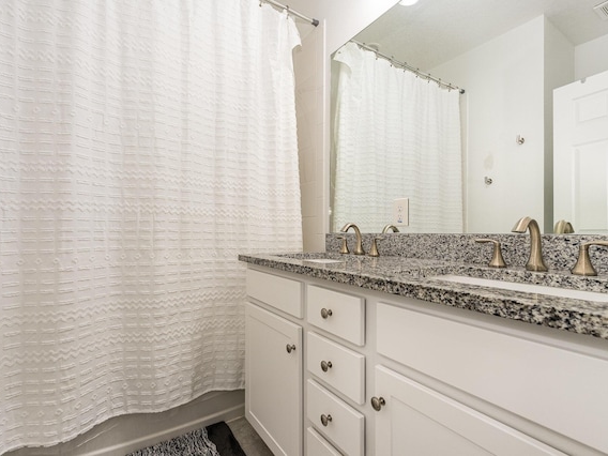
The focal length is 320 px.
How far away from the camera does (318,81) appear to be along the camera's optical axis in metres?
1.81

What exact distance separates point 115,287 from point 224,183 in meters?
0.61

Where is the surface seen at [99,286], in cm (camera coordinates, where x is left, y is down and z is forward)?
(76, 22, 119)

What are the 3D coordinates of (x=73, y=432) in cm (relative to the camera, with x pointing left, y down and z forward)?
(81, 72, 113)

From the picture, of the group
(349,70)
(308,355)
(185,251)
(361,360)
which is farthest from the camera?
(349,70)

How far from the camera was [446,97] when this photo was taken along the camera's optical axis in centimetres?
118

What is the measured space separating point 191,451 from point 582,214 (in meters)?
1.63

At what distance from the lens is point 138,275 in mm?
1270

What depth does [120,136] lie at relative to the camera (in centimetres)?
124

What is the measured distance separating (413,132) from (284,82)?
2.44ft

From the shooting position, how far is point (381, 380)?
0.68m

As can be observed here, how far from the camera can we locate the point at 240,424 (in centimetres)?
152

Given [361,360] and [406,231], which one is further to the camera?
[406,231]

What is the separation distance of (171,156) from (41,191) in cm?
45

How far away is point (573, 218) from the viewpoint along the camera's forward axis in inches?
33.2

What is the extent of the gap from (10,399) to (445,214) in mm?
1613

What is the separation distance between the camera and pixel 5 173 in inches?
41.1

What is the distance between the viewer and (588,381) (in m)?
0.39

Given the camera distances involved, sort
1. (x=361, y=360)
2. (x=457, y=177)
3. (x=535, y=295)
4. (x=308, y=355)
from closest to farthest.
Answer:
(x=535, y=295) → (x=361, y=360) → (x=308, y=355) → (x=457, y=177)

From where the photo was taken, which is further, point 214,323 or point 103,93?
point 214,323

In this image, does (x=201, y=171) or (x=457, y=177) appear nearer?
(x=457, y=177)

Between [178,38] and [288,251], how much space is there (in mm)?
1080

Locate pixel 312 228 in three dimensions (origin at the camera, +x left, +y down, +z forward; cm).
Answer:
(-5, 0, 185)
